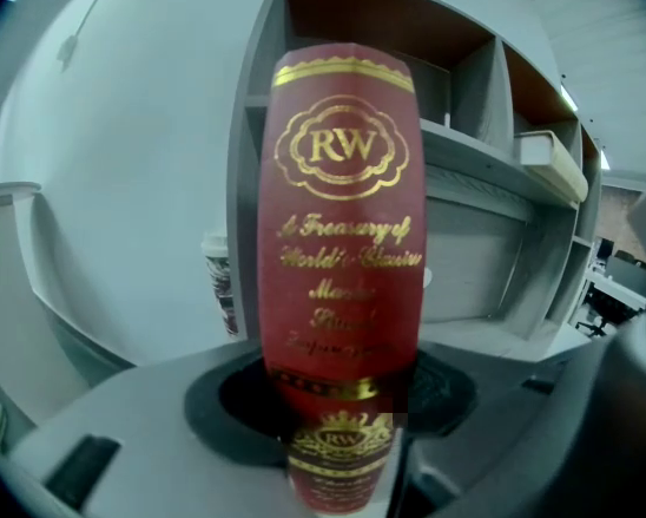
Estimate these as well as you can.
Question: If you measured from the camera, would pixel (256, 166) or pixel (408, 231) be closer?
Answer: I'd say pixel (408, 231).

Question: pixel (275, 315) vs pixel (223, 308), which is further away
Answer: My answer is pixel (223, 308).

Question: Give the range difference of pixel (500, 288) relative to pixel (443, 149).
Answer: About 17.8 centimetres.

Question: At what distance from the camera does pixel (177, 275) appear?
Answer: Looks like 29.0 centimetres.

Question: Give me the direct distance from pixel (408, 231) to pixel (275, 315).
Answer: Around 5.7 centimetres.

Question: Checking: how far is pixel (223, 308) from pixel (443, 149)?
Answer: Looks like 36.3 centimetres.

